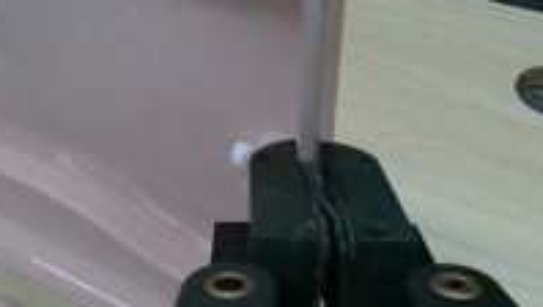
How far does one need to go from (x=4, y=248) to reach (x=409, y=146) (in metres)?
0.267

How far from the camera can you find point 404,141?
1.318 feet

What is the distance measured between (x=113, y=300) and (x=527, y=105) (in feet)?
1.111

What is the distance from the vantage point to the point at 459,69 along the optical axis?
44.1 centimetres

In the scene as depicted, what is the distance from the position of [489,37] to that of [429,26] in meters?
0.046

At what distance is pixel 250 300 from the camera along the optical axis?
2.64 inches

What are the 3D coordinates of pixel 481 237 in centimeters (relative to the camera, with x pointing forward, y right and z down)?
(35.3, 12.3, 4.9)

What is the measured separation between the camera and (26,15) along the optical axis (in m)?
0.171

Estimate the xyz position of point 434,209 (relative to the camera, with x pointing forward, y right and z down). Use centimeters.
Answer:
(36.7, 9.9, 3.4)

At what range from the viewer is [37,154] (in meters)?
0.209

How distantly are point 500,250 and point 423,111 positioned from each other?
114 millimetres

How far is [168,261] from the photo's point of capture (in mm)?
193

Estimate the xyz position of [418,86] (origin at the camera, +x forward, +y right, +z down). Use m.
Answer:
(0.432, 0.106, -0.048)

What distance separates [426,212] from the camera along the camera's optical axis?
1.200 ft

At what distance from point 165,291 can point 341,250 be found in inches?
5.13

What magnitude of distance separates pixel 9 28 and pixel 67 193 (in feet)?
0.195

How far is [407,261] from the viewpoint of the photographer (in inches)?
3.00

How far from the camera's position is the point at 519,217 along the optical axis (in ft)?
1.181
